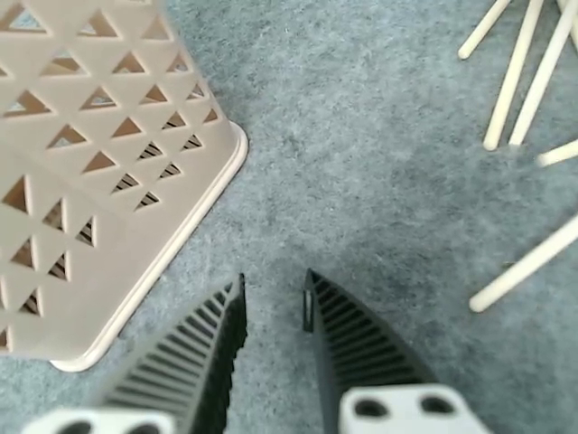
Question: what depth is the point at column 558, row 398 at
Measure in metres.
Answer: About 0.128m from the camera.

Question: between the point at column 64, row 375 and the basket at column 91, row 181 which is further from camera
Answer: The point at column 64, row 375 is farther.

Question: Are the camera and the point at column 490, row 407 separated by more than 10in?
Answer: no

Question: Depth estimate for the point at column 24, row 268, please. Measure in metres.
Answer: It's roughly 0.128m from the lens.

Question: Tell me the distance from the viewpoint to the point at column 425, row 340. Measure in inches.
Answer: It's roughly 5.7in from the lens.

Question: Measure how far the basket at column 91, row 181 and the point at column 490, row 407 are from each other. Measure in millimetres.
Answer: Just about 149mm.

